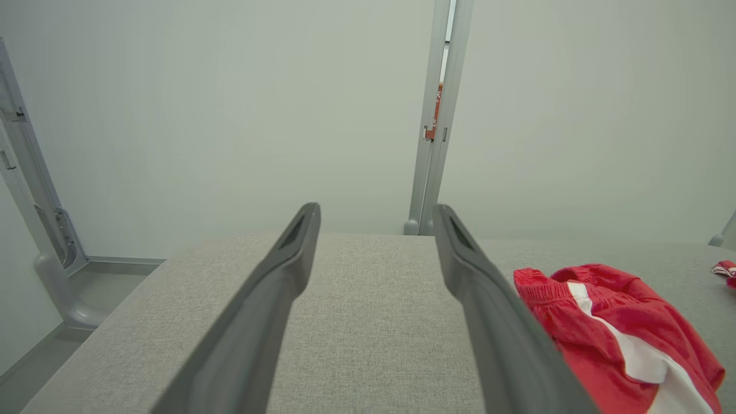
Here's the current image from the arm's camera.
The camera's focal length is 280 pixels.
From the camera, how far is point (436,150), in mm? Reply in plain English.
Answer:
718 mm from the camera.
What's the distance from my viewpoint to point (491,115), in mm? Reply in plain English.
Answer:
Somewhere near 681 mm.
Which is at less depth: point (437,216) or point (554,153)? Reply in plain English.
Answer:
The closer one is point (437,216).
Of point (616,382) and point (563,382), which one is farther from the camera? Reply in plain English.
Answer:
point (616,382)
How far is point (590,93) from me, looking through this camera, in mm? Reply in plain English.
Answer:
It's 660 mm away.
Distance between point (563,382) and point (436,150) please
(Unit: mm) Reply in plain English.
Answer:
700 mm
